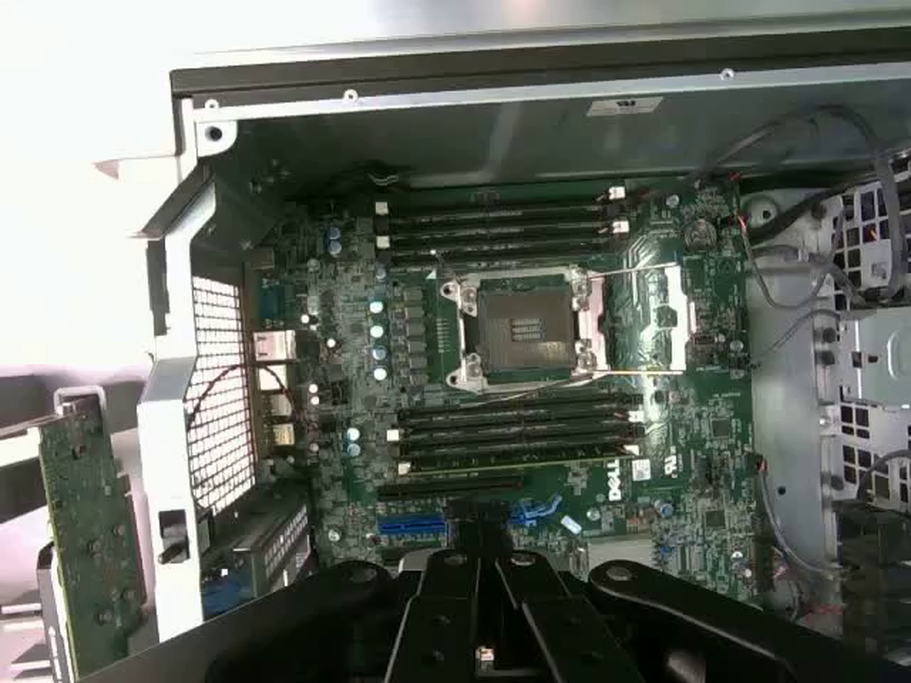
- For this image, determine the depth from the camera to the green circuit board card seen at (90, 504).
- ~31.0 centimeters
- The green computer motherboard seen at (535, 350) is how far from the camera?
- ~35.1 centimeters
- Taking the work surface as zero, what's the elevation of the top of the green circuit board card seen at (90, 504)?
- ~8.0 centimeters
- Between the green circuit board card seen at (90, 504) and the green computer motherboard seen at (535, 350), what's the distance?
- ~27.2 centimeters
